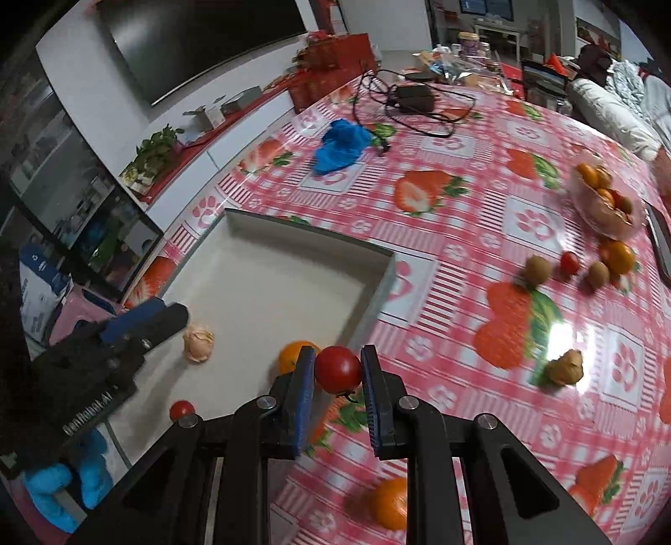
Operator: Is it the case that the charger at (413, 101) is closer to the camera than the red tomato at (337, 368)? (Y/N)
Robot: N
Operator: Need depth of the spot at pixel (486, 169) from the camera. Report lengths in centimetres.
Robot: 26.1 cm
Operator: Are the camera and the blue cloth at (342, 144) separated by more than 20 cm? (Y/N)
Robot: Y
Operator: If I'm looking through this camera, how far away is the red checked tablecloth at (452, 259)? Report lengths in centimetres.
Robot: 21.0 cm
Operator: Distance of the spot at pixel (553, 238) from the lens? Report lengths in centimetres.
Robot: 19.3 cm
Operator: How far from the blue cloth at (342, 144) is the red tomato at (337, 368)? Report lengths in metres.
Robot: 0.326 m
